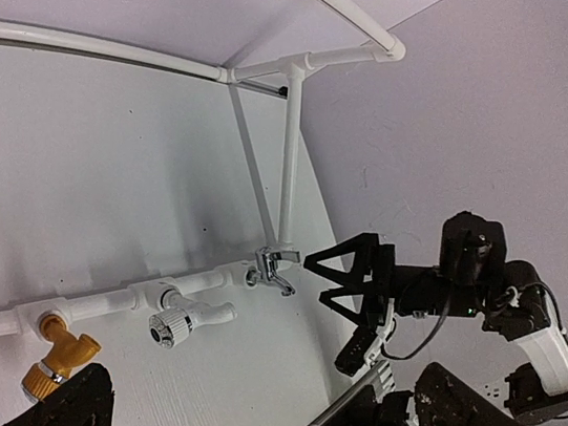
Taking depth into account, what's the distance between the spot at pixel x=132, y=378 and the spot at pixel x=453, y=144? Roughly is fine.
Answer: ~73 cm
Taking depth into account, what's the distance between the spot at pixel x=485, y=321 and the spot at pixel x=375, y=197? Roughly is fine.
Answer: ~50 cm
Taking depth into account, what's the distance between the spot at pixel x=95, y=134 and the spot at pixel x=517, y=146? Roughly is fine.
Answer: ~77 cm
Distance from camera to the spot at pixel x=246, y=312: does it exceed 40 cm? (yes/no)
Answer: Yes.
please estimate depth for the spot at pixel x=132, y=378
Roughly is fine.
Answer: Depth: 39 cm.
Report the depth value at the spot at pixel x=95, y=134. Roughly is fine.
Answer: Around 46 cm.
